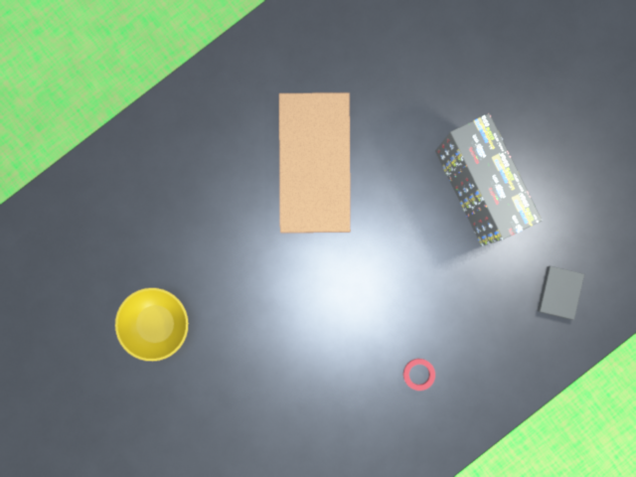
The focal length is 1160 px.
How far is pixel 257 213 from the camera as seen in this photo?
179.4 cm

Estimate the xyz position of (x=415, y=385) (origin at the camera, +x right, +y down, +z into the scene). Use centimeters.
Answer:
(14.9, 22.3, 176.2)

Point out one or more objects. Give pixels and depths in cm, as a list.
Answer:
- box (487, 181): 158.5 cm

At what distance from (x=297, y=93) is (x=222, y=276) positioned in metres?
0.304

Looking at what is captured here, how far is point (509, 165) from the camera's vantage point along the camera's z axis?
1.586 metres

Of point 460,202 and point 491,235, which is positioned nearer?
point 491,235

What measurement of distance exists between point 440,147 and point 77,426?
69.8 centimetres

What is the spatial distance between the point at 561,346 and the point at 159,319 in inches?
24.41

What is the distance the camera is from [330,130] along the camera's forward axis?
69.68 inches

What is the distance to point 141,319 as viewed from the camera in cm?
178.2

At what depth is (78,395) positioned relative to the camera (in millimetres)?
1781

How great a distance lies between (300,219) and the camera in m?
1.763

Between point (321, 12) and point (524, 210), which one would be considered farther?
point (321, 12)

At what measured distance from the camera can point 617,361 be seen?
2618 millimetres

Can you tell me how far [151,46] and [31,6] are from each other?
0.292 meters

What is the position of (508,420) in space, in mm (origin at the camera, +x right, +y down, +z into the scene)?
(292, 280, 1778)

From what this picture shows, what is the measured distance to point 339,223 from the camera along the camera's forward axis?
5.783ft
